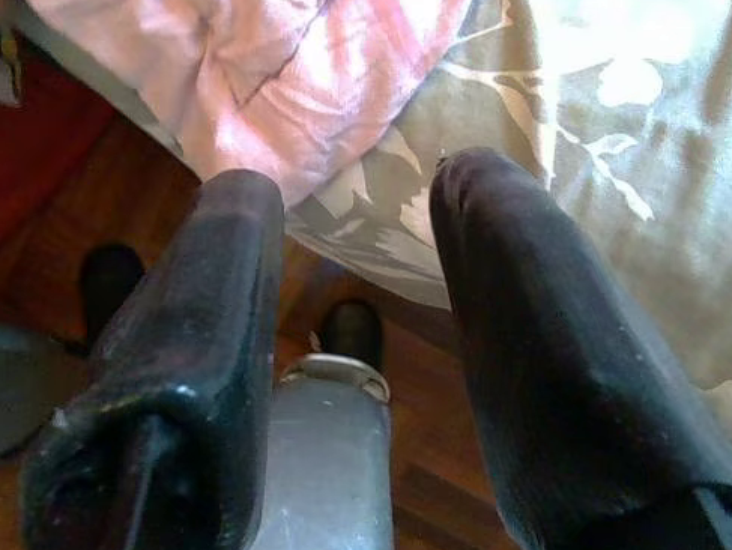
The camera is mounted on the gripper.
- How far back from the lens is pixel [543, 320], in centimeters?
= 6.3
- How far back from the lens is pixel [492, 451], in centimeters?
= 7.8
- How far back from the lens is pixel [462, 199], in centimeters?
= 8.8
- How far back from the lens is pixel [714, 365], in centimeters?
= 25.9
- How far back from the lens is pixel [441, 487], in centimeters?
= 68.9
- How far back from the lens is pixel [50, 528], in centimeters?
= 6.5
